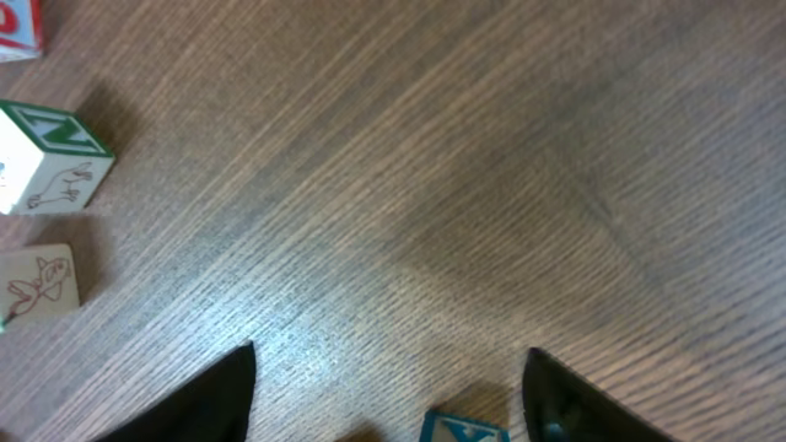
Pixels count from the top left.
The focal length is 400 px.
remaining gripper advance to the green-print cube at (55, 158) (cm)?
6.5 centimeters

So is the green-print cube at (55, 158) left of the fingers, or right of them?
left

